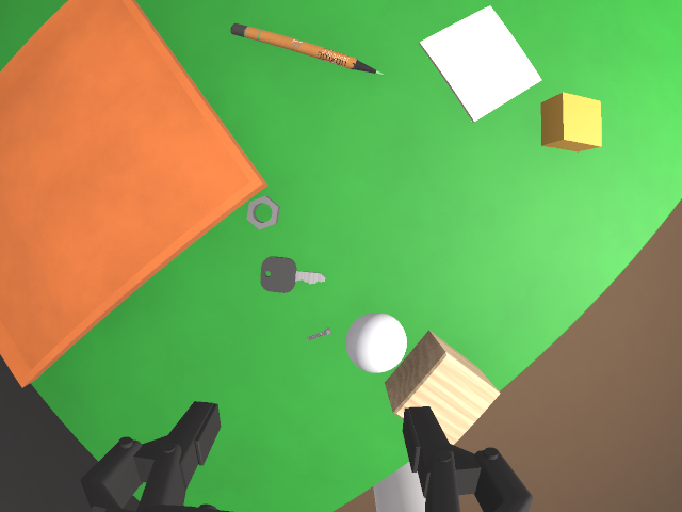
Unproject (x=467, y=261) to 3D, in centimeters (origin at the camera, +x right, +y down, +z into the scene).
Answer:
(8.7, 0.4, 27.8)

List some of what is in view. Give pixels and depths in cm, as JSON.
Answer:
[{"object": "cube", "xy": [441, 386], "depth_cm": 23.7}, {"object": "ball", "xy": [376, 342], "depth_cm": 24.4}, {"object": "tile", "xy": [481, 62], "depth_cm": 25.9}, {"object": "bolt", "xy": [320, 334], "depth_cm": 27.9}, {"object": "nut", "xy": [253, 212], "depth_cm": 26.3}, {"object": "pen", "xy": [301, 47], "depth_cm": 25.2}]

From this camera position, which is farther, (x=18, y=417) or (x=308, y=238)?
(x=18, y=417)

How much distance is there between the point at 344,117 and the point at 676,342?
1.46 meters

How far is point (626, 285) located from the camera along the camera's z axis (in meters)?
1.05

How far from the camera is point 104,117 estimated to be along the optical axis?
0.26 metres

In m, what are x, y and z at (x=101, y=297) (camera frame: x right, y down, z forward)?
(-0.179, 0.031, 0.274)

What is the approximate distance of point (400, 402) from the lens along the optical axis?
0.791 ft

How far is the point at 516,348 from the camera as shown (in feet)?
0.94

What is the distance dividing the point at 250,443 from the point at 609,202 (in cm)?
33.4

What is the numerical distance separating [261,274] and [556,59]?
0.891ft

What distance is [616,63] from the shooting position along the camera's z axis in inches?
10.33

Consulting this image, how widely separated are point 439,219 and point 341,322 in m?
0.10

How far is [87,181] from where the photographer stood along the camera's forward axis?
0.866 ft

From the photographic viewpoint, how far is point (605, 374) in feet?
3.54

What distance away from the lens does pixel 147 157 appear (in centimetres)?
26.3
